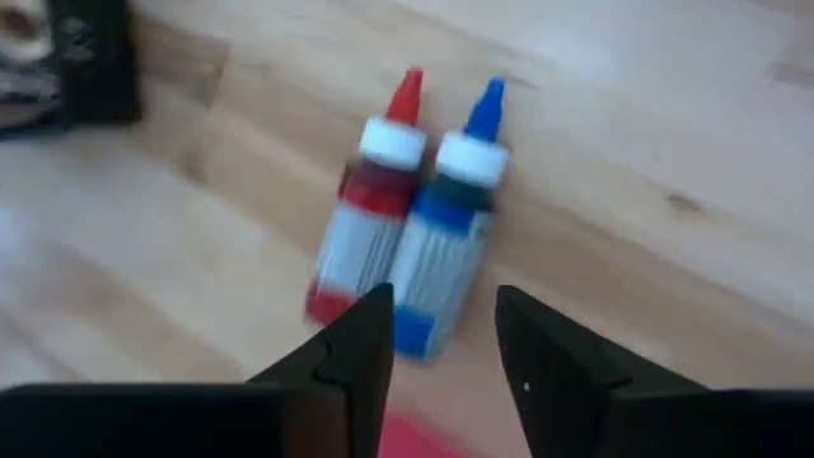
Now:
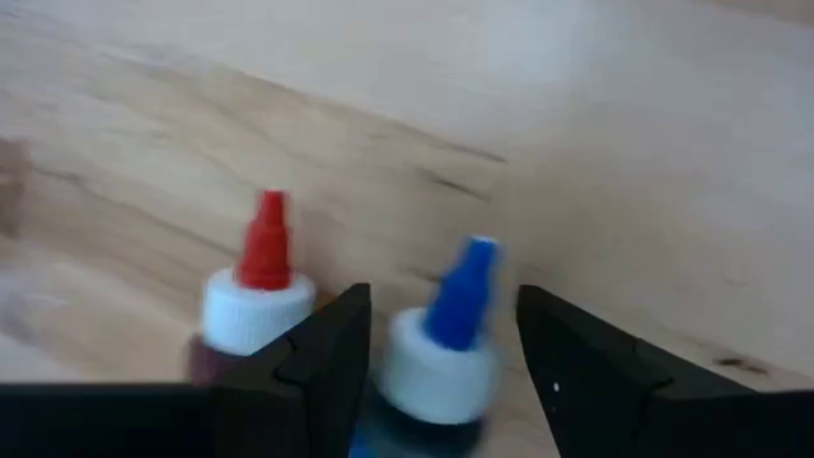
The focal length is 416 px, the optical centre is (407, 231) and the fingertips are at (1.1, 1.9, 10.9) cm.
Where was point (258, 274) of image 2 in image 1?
[402, 117]
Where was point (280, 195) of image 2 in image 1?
[419, 74]
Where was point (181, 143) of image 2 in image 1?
[345, 48]
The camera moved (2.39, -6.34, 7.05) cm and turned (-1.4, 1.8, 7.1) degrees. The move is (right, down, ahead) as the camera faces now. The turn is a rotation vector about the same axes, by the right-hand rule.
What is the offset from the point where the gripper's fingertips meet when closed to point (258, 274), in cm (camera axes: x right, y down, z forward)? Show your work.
Match in image 1: (402, 117)
Lens distortion: small
With the camera's turn undone = (402, 117) rotated by (1.4, -1.8, -7.1) degrees = (374, 108)
Parallax in y = 108 − 274 = -166 px
Pixels from centre = 108 − 231 = -123 px
Depth = (focal length × move down − pixels from centre × move ahead) / parallax = (416 × (-6.34) − (-123) × 7.05) / (-166) = (-2637.44 − (-867.15)) / (-166) = -1770.29 / (-166) = 10.7 cm
Right of the camera = (x − centre x) × depth / focal length = (258 − 407) × 10.7 / 416 = -3.8 cm
Down from the camera = (y − centre y) × depth / focal length = (274 − 231) × 10.7 / 416 = 1.1 cm
From the fingertips = (right, down, depth) − fingertips = (-3.8, 1.1, 10.7) − (1.1, 1.9, 10.9) = (-4.9, -0.8, -0.2) cm
Is that point where the fingertips would close? maybe
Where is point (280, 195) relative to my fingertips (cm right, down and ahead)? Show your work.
Match in image 1: (419, 74)
Lens distortion: small
With the camera's turn undone = (419, 74) rotated by (1.4, -1.8, -7.1) degrees = (386, 63)
Parallax in y = 63 − 195 = -132 px
Pixels from centre = 63 − 231 = -168 px
Depth = (focal length × move down − pixels from centre × move ahead) / parallax = (416 × (-6.34) − (-168) × 7.05) / (-132) = (-2637.44 − (-1184.4)) / (-132) = -1453.04 / (-132) = 11.0 cm
Right of the camera = (x − centre x) × depth / focal length = (280 − 407) × 11.0 / 416 = -3.4 cm
Down from the camera = (y − centre y) × depth / focal length = (195 − 231) × 11.0 / 416 = -1.0 cm
From the fingertips = (right, down, depth) − fingertips = (-3.4, -1.0, 11.0) − (1.1, 1.9, 10.9) = (-4.5, -2.9, 0.1) cm
Is that point where the fingertips would close? no
